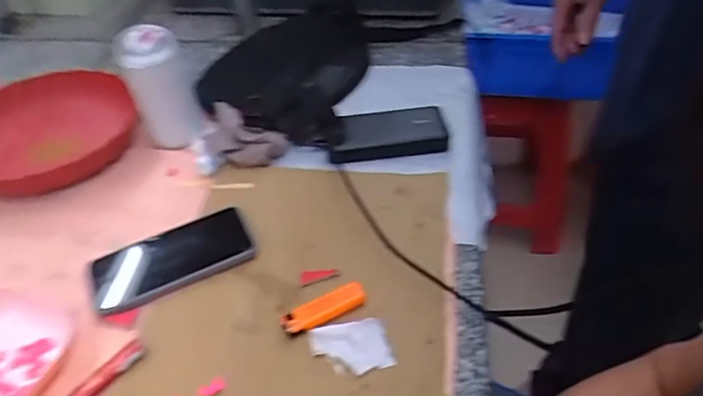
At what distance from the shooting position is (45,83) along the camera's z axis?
2.429ft

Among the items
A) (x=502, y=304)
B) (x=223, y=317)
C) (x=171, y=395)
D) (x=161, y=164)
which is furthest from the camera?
(x=502, y=304)

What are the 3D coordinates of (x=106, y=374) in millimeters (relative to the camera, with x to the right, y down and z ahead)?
(-212, 153, 466)

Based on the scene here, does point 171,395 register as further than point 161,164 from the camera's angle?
No

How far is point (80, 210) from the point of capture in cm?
61.5

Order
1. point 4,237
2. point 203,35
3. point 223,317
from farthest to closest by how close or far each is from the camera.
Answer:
point 203,35, point 4,237, point 223,317

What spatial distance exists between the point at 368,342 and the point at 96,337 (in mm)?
252

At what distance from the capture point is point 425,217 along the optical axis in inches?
23.31

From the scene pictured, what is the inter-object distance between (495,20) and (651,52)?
3.149 ft

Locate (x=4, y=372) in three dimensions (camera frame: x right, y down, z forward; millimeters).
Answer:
(-312, 157, 485)

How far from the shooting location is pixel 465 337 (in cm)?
48.9

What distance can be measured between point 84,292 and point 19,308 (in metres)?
0.062

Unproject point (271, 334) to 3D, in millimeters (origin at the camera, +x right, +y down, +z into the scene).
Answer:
(-73, 125, 491)

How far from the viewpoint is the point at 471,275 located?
0.539m

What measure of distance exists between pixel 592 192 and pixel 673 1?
25.7 cm

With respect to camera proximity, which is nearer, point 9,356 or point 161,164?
point 9,356

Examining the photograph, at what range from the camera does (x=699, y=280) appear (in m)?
0.810

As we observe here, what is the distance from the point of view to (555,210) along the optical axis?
4.758 ft

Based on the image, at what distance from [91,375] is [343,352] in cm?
21.8

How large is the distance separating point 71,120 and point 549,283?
1.324 m

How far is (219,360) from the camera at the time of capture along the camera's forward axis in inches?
18.68

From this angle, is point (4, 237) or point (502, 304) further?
point (502, 304)

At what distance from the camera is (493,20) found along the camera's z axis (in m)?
1.447
